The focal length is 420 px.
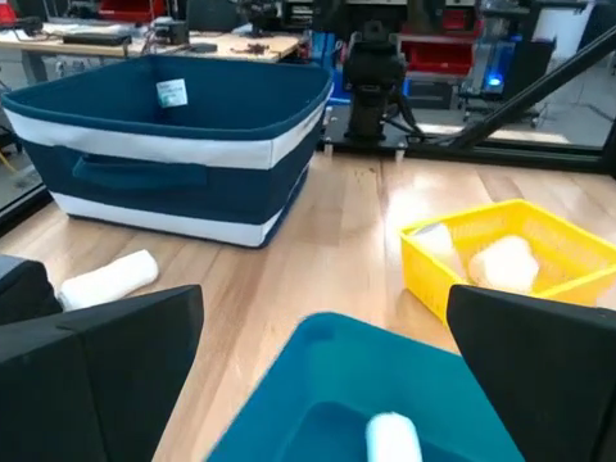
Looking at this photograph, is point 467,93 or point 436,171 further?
point 467,93

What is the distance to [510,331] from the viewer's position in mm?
81

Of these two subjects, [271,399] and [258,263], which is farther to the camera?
[258,263]

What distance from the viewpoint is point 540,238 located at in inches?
15.07

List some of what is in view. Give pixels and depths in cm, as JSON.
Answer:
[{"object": "teal bin", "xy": [353, 384], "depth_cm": 25.2}, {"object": "loose roll", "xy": [109, 277], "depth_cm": 33.5}, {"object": "yellow basket", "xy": [520, 257], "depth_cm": 32.8}, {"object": "navy bin", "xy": [167, 153], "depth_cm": 34.4}]

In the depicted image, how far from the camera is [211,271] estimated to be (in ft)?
1.24

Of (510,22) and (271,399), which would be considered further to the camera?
(510,22)

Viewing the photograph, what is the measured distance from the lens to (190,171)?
1.155ft

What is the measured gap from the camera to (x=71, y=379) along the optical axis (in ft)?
0.19

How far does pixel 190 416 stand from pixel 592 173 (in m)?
0.64

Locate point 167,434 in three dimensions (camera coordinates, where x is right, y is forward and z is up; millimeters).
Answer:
(-84, 241, -121)

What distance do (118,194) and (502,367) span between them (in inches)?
15.19

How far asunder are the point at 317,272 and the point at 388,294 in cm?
6.7

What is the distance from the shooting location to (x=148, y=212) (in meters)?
0.40

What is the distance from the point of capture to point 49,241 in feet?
1.34

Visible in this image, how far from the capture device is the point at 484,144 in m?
0.65

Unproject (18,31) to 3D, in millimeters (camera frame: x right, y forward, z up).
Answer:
(-1394, 1935, 961)
